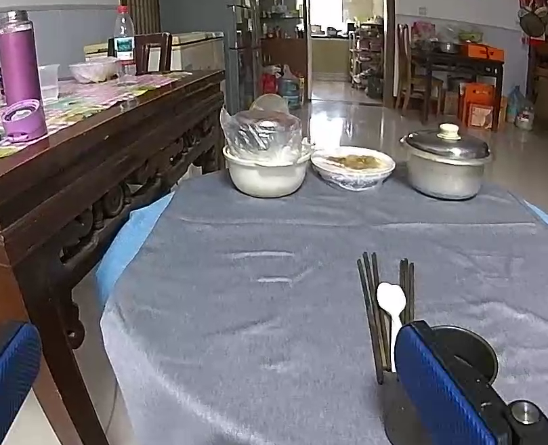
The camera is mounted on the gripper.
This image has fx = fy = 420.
<question>which one is more distant the spot at column 346, row 414 or the spot at column 328, row 300</question>
<answer>the spot at column 328, row 300</answer>
<question>How much is the distance from the spot at column 328, row 300 to the spot at column 261, row 38?</question>
<answer>about 4.43 meters</answer>
<question>In this photo, does the spot at column 307, row 13 lie less than 10 meters from the point the shot was taken from?</question>
<answer>yes</answer>
<question>How far is the spot at column 334, row 102 from me, looking through this camera?</question>
<answer>about 4.77 meters</answer>
<question>Along the viewing direction, how far away is the spot at column 492, row 109?</question>
<answer>about 3.88 meters</answer>
